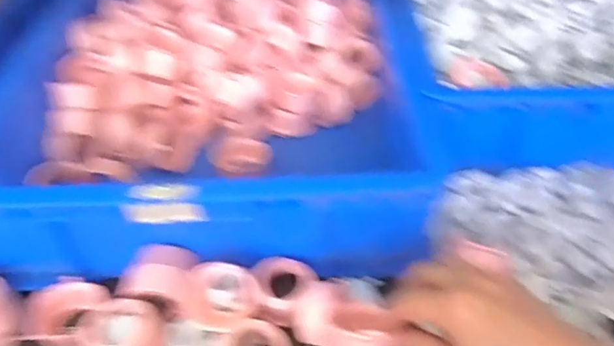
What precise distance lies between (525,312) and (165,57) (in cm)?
47.5

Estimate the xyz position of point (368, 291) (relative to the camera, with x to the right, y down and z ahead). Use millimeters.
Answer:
(53, 101, 446)

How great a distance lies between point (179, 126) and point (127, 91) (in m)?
0.072

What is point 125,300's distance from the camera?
0.415 m

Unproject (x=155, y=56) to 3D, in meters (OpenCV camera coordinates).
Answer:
(-0.175, -0.135, 0.601)

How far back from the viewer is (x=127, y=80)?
23.19 inches

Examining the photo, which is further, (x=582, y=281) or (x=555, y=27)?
(x=555, y=27)

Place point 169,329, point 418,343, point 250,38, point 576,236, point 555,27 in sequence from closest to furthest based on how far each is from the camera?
point 418,343 < point 169,329 < point 576,236 < point 555,27 < point 250,38

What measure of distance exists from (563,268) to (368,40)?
1.157 feet

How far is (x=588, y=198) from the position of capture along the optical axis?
18.93 inches

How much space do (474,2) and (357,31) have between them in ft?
0.507

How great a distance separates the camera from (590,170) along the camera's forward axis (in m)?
0.498

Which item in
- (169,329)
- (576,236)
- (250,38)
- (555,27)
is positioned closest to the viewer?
(169,329)

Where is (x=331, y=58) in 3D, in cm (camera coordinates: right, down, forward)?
(3.0, -14.1, 63.1)

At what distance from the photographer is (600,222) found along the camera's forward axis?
1.540 feet

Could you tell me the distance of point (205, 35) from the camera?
2.066ft

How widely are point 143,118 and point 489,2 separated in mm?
407

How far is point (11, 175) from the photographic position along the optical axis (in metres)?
0.535

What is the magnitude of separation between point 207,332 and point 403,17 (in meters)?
0.406

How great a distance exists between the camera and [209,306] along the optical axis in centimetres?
43.3

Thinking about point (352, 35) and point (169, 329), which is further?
point (352, 35)

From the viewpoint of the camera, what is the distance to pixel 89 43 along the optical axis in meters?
0.619
